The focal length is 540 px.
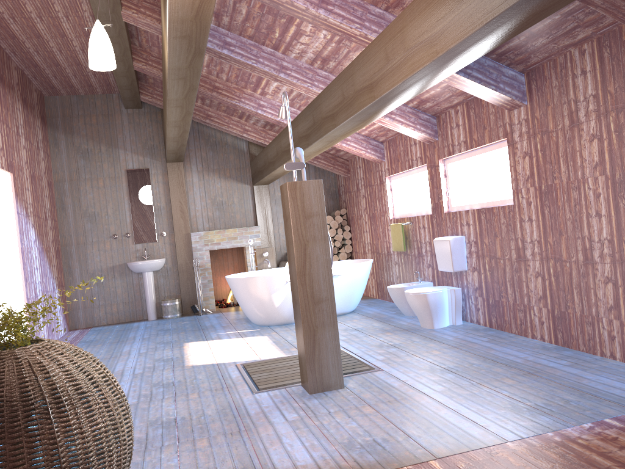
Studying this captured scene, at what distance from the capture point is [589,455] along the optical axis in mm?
2409

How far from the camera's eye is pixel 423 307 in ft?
17.9

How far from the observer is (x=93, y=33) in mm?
3623

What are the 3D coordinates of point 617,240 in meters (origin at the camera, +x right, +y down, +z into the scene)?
(2.06, 0.04, 3.65)

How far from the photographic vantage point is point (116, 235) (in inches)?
338

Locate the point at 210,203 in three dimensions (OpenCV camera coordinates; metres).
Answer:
(-1.69, -0.52, 8.98)

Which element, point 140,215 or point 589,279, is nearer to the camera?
point 589,279

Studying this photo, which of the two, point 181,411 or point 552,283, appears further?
point 552,283

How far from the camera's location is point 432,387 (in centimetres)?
361

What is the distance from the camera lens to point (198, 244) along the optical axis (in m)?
8.71

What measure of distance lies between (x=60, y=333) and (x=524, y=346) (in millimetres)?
6304

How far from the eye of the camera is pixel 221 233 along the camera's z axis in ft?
28.9

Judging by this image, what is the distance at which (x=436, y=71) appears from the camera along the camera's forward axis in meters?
3.18

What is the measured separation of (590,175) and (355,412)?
7.64ft

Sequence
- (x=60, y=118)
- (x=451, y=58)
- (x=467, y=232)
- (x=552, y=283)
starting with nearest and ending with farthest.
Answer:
(x=451, y=58) < (x=552, y=283) < (x=467, y=232) < (x=60, y=118)

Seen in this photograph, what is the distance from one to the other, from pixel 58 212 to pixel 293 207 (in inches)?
236

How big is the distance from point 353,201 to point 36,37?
496cm

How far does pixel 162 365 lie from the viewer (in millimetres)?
5162

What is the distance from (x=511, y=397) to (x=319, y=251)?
1.53m

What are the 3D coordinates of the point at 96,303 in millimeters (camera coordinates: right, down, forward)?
(-3384, 1077, 8490)

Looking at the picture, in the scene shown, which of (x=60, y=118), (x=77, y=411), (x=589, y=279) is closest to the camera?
(x=77, y=411)

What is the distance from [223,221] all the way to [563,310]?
19.5ft
